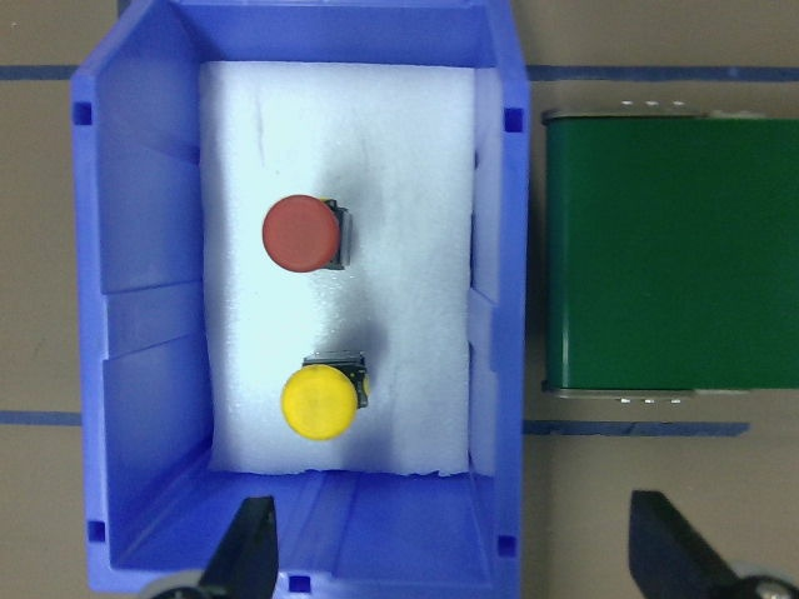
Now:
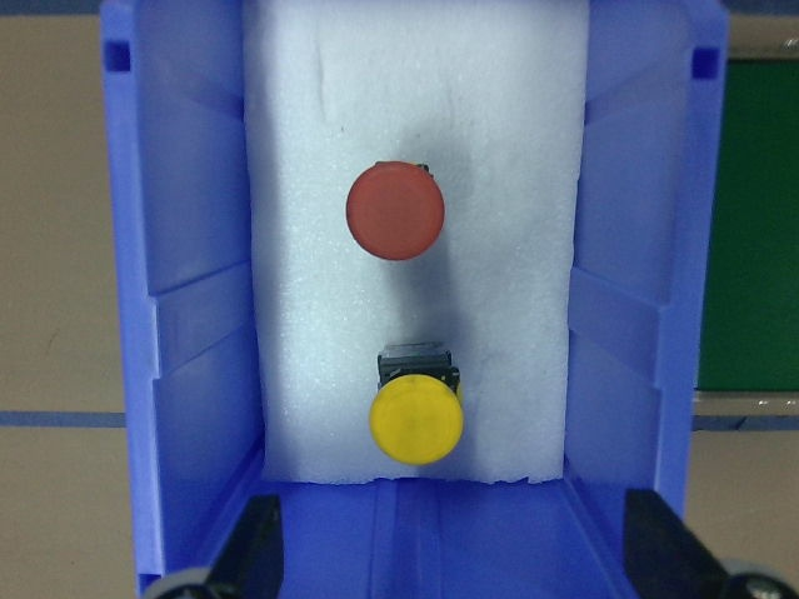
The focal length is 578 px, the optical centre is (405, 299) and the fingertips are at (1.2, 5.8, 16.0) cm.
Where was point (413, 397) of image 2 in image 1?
[315, 382]
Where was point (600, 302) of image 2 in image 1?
[479, 313]
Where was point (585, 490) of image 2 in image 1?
[481, 480]
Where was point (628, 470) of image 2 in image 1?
[491, 460]
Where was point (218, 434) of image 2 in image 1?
[167, 423]
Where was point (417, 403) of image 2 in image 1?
[317, 386]
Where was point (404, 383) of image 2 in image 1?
[308, 371]
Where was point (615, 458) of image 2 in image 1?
[486, 449]
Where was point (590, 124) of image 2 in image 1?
[478, 169]
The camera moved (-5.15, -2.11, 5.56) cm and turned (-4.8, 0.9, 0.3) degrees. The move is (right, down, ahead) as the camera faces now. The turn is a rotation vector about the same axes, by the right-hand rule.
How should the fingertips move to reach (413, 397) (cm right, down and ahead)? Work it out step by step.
In image 1: (315, 382)
Lens distortion: small
With the camera's turn undone = (315, 382) rotated by (4.8, -0.9, -0.3) degrees = (307, 334)
Shift in x = 307 - 413 = -106 px
Pixels from centre = 307 - 405 = -98 px
Depth = (focal length * move right - pixels from centre * move ahead) / shift = (578 * (-5.15) - (-98) * 5.56) / (-106) = (-2976.7 - (-544.88)) / (-106) = -2431.82 / (-106) = 22.9 cm
Right of the camera = (x - centre x) * depth / focal length = (413 - 405) * 22.9 / 578 = 0.3 cm
Down from the camera = (y - centre y) * depth / focal length = (397 - 299) * 22.9 / 578 = 3.9 cm
From the fingertips = (right, down, depth) - fingertips = (0.3, 3.9, 22.9) - (1.2, 5.8, 16.0) = (-0.9, -1.9, 6.9) cm
Is that point where the fingertips would close? no
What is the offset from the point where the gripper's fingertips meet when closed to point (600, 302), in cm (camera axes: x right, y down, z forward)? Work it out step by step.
In image 1: (479, 313)
Lens distortion: small
With the camera's turn undone = (479, 313) rotated by (4.8, -0.9, -0.3) degrees = (470, 264)
Shift in x = 470 - 600 = -130 px
Pixels from centre = 470 - 405 = 65 px
Depth = (focal length * move right - pixels from centre * move ahead) / shift = (578 * (-5.15) - 65 * 5.56) / (-130) = (-2976.7 - 361.4) / (-130) = -3338.1 / (-130) = 25.7 cm
Right of the camera = (x - centre x) * depth / focal length = (600 - 405) * 25.7 / 578 = 8.7 cm
Down from the camera = (y - centre y) * depth / focal length = (302 - 299) * 25.7 / 578 = 0.1 cm
From the fingertips = (right, down, depth) - fingertips = (8.7, 0.1, 25.7) - (1.2, 5.8, 16.0) = (7.5, -5.7, 9.7) cm
Is that point where the fingertips would close? no
